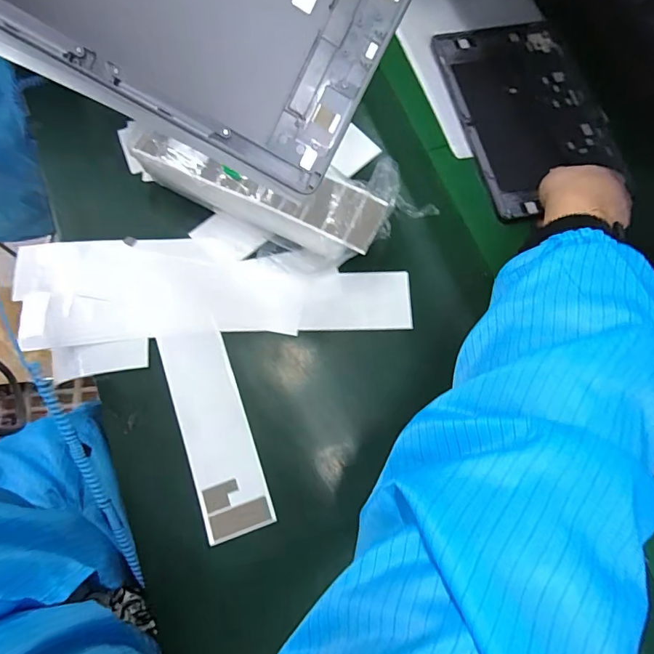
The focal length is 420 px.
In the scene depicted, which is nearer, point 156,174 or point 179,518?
point 179,518

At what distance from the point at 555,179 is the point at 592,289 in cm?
19.0

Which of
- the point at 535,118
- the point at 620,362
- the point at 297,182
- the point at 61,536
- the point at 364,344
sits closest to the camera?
the point at 620,362

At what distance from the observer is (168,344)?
38.9 centimetres

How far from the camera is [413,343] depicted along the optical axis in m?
0.40

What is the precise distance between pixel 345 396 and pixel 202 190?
0.789ft

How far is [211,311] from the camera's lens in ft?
1.31

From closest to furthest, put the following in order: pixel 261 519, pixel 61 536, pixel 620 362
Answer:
pixel 620 362 → pixel 61 536 → pixel 261 519

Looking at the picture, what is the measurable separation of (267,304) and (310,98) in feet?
0.69

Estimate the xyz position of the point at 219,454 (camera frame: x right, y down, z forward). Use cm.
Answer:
(-9.5, 11.3, 37.0)

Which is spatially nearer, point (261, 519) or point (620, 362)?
point (620, 362)

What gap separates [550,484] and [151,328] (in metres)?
0.34

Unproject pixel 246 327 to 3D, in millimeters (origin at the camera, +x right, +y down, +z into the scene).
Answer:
(-77, 0, 399)

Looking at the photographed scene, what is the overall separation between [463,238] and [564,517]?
306 millimetres

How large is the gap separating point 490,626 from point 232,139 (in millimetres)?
242

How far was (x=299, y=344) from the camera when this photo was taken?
0.40 m

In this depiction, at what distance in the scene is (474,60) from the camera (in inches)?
19.68

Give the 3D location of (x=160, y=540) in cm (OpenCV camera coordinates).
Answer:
(-14.0, 17.9, 35.1)

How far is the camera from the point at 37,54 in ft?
0.69

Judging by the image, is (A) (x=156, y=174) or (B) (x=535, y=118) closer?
(A) (x=156, y=174)

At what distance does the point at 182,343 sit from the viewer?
391mm

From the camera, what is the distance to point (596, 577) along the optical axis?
5.82 inches

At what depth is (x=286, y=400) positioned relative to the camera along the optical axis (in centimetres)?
38.7
